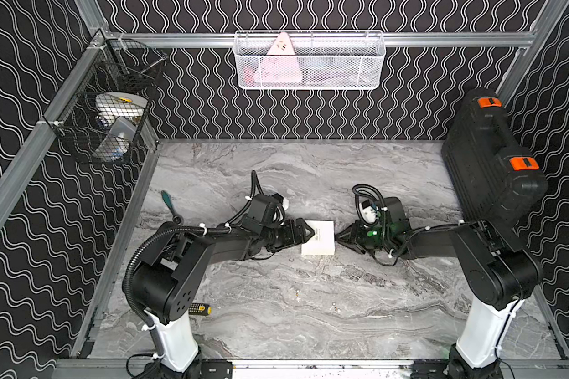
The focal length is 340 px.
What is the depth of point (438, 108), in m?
1.16
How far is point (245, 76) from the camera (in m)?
0.91
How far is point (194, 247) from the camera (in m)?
0.52
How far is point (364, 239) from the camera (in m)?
0.88
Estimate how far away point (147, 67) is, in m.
0.94
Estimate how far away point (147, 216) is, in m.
1.03
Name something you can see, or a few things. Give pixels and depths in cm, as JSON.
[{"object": "black plastic tool case", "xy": [479, 150], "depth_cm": 92.7}, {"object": "pink triangular card", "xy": [281, 64], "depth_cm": 87.9}, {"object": "black wire mesh basket", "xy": [105, 116], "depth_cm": 84.0}]
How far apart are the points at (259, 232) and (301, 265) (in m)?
0.22
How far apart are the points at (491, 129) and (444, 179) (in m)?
0.25
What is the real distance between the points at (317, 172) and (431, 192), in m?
0.38
